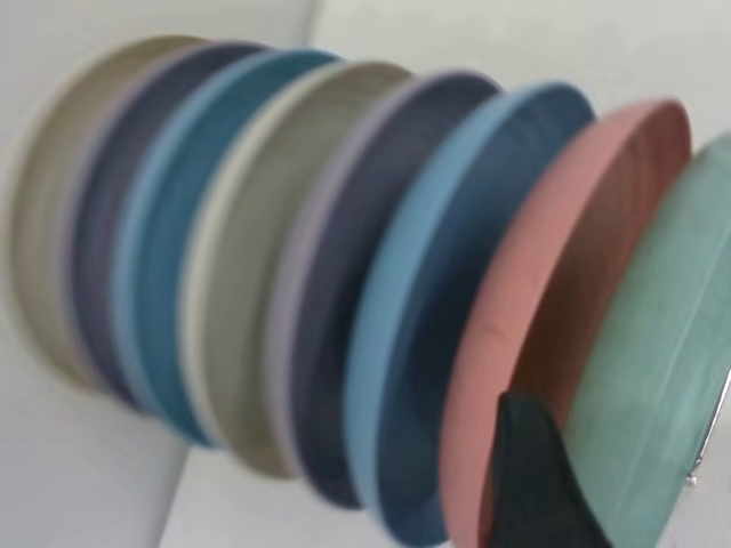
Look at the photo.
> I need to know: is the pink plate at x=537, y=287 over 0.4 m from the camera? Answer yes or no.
no
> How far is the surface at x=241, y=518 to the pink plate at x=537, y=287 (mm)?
328 mm
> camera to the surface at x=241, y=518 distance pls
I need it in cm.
45.3 cm
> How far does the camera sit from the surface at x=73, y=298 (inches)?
11.2 in
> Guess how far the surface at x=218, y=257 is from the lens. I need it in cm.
25.3 cm
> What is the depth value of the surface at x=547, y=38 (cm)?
42.7 cm
